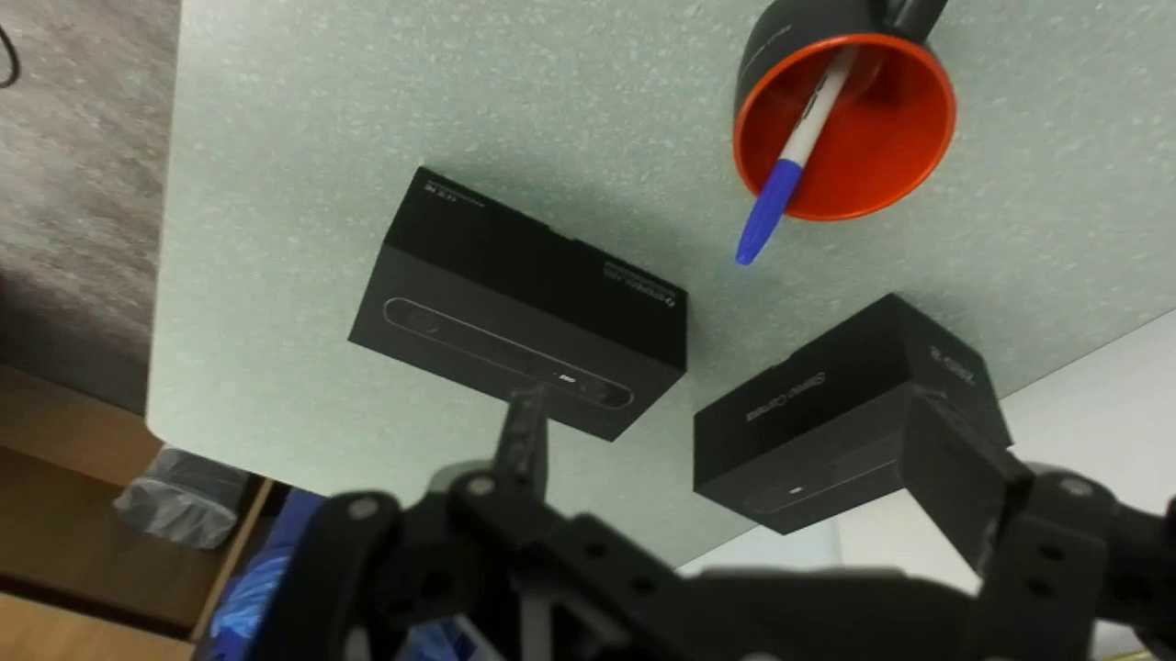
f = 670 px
<question>Does the mug lie within pixel columns width / 2 to width?</question>
<answer>yes</answer>
<question>To push the mug off the farther of the photo's left and right edges, which side of it do I poke, left or right?</question>
<answer>right</answer>
